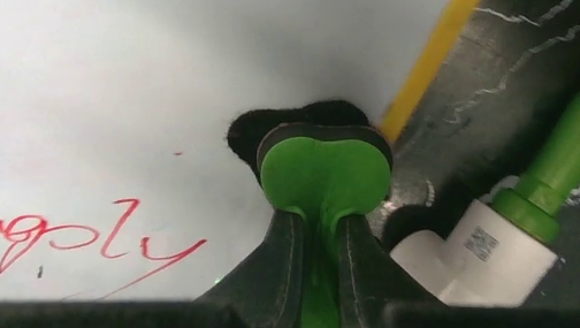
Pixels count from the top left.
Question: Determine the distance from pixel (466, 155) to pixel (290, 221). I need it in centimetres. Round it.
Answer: 12 centimetres.

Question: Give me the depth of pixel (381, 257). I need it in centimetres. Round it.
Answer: 10 centimetres.

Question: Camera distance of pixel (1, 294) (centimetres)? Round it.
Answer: 22 centimetres.

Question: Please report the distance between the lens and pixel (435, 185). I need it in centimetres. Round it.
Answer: 22 centimetres.

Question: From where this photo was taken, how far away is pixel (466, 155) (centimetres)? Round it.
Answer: 22 centimetres.

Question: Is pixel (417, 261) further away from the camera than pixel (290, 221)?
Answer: Yep.

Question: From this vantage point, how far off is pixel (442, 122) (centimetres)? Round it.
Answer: 21 centimetres.

